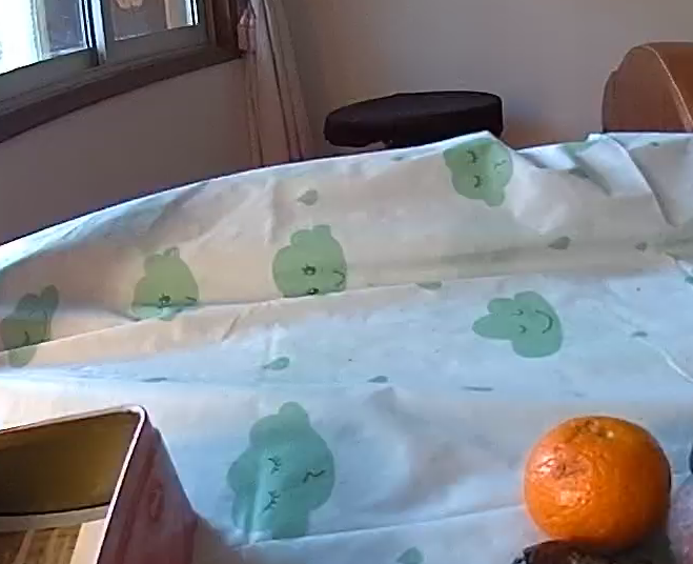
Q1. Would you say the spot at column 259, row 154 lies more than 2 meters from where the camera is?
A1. Yes.

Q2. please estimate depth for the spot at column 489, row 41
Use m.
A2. It's roughly 2.32 meters from the lens.

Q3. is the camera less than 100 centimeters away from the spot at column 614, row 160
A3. Yes.

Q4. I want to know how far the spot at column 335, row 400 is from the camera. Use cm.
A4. 27 centimeters.

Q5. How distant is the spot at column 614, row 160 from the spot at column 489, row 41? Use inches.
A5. The distance is about 84 inches.

